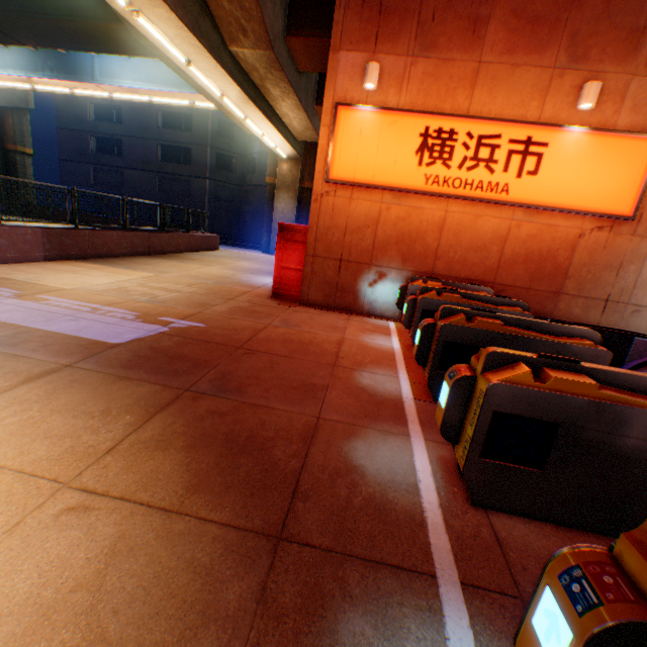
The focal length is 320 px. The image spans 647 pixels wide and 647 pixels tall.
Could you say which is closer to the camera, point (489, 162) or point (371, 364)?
point (371, 364)

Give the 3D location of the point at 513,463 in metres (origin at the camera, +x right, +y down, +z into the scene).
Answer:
(1.44, 1.07, 2.46)

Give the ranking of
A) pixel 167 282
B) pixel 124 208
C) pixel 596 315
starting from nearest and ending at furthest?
pixel 596 315, pixel 167 282, pixel 124 208

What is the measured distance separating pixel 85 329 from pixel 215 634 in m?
4.85

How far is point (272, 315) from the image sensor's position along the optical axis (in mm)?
7191

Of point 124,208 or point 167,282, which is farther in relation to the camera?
point 124,208

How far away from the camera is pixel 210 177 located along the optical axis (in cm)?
3269

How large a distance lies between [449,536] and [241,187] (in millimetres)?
37505

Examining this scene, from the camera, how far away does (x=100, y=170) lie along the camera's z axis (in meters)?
34.2

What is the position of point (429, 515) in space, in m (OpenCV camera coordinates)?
(0.79, 1.43, 2.42)

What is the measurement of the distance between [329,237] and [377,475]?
646cm

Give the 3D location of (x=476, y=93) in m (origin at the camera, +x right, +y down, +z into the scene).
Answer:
(3.31, -4.97, 6.99)

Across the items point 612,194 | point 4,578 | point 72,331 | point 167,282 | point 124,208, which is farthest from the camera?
point 124,208

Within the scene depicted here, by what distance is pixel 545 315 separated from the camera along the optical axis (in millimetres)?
7879

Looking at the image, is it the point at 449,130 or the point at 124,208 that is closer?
the point at 449,130

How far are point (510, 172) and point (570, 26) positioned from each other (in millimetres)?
2841

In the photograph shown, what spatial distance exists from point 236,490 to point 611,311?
9.23m

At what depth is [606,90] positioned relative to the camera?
6648mm

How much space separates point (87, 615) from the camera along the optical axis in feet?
5.08

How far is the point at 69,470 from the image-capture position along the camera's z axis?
2352 mm

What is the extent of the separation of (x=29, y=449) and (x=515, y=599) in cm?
350

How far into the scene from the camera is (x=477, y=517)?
8.07ft

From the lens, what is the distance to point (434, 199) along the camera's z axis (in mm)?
7617
